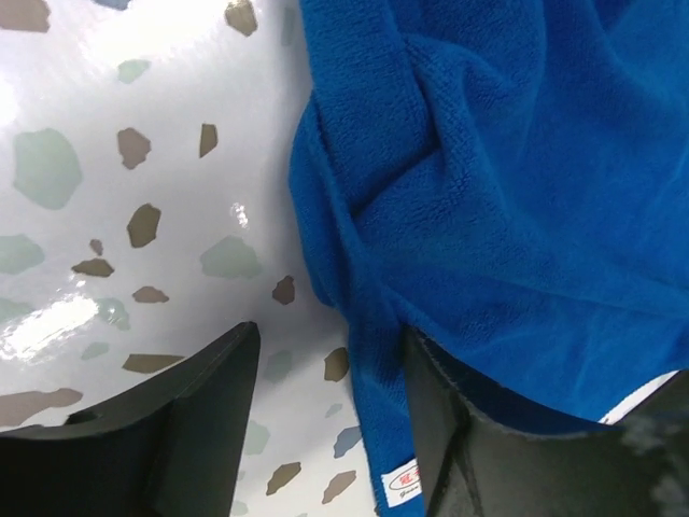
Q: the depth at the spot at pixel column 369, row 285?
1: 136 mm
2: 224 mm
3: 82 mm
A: 1
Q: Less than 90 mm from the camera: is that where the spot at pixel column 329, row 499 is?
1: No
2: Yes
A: 1
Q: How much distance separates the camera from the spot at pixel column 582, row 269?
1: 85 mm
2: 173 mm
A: 2
